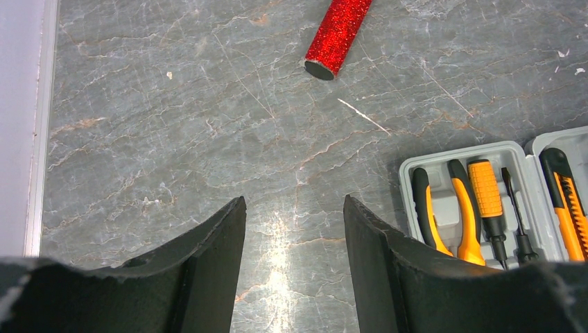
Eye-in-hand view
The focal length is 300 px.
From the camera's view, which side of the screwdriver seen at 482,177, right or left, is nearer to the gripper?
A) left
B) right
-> A
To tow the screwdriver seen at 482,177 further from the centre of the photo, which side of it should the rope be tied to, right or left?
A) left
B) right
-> B
